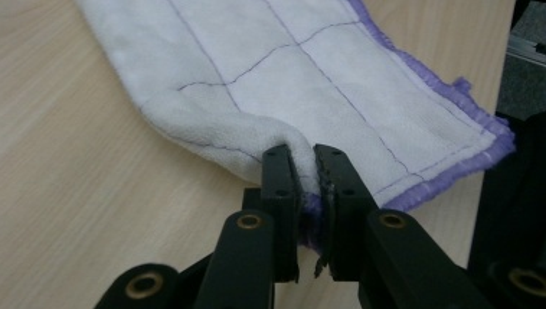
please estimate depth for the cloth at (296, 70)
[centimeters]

Approx. 14.8 centimeters

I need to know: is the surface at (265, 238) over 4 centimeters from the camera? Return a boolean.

True

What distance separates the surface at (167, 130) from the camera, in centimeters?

Approx. 11.7 centimeters

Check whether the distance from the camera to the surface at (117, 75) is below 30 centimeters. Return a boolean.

True

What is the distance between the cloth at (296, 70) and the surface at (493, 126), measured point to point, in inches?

Approx. 3.4 inches

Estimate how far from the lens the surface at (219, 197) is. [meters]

Approx. 0.129 meters

